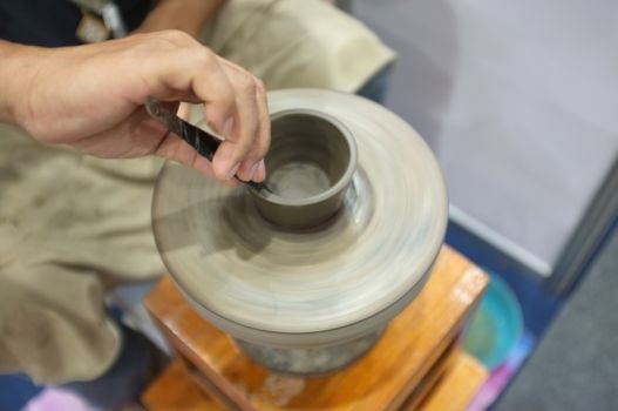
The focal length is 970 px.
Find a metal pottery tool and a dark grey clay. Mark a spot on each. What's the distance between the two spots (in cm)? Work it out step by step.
Metal pottery tool: pixel (191, 135), depth ≈ 73.0 cm
Dark grey clay: pixel (306, 169), depth ≈ 83.9 cm
Offset in the image plane ≈ 8.9 cm
Depth offset = 83.9 - 73.0 = 10.9 cm
Distance = √(offset in the image plane² + depth offset²) = √(8.9² + 10.9²) = 14.1 cm
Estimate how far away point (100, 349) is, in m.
0.945
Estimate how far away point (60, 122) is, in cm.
75.5
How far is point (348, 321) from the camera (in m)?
0.732
